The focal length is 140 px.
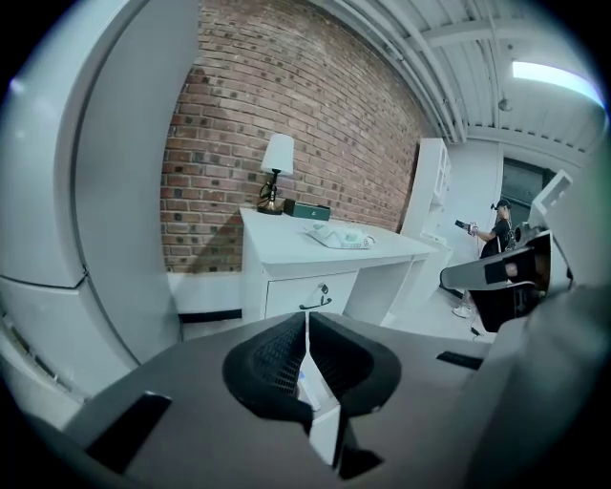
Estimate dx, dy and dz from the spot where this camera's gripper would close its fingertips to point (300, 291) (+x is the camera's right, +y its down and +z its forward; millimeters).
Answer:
(-27, 87, 291)

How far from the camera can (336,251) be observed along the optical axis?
35.1cm

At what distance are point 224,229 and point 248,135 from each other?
533mm

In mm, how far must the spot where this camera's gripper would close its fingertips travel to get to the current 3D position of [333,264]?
327

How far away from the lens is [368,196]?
1253 millimetres

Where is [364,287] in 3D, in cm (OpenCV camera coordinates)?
(45.9, 35.5, 109.1)

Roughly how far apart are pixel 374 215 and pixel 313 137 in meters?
0.962

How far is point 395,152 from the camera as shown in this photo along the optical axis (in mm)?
1257

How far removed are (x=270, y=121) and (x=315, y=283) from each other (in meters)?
0.861

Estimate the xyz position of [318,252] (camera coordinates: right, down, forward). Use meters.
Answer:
(0.025, 0.022, 0.322)

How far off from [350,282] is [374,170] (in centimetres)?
114.8

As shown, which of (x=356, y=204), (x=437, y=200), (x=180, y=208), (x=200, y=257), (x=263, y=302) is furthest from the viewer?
(x=437, y=200)

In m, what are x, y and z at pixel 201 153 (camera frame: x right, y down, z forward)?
(-0.519, -0.444, 0.554)

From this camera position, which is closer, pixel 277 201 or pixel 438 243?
pixel 277 201

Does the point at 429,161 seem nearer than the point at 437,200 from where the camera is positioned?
Yes

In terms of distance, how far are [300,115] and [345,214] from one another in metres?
0.797

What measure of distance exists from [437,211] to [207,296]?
3.031 m

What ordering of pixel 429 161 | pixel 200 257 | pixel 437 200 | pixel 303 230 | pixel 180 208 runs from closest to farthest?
pixel 303 230
pixel 180 208
pixel 200 257
pixel 429 161
pixel 437 200

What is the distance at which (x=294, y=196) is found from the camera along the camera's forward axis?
89.5 centimetres

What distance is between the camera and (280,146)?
615 millimetres

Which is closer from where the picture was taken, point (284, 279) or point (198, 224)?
point (284, 279)

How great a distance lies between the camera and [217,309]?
0.816 meters

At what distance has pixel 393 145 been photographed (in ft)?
3.965

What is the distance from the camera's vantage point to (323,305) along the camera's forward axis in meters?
0.441

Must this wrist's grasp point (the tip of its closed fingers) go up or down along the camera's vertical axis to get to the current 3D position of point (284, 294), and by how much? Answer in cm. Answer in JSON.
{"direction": "down", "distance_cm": 8.7}

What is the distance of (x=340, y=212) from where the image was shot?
113.8 centimetres

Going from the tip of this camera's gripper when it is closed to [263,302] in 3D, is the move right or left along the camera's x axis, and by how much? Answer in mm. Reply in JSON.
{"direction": "left", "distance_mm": 121}
